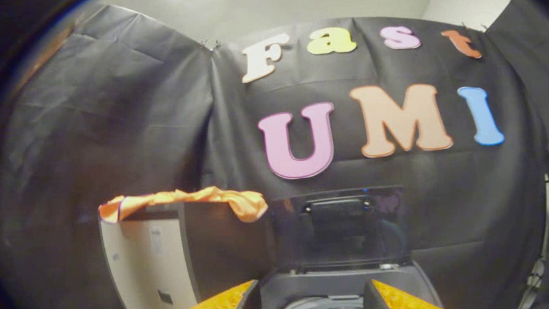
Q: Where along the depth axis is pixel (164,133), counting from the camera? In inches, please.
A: Pixel (164,133) sits about 30.6 inches away.
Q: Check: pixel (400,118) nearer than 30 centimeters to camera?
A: no
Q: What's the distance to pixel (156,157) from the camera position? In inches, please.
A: That's 28.7 inches.
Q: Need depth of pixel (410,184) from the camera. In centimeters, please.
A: Approximately 58.3 centimeters.
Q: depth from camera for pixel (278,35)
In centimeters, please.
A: Its depth is about 96.5 centimeters.
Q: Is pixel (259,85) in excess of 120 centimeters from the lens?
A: no
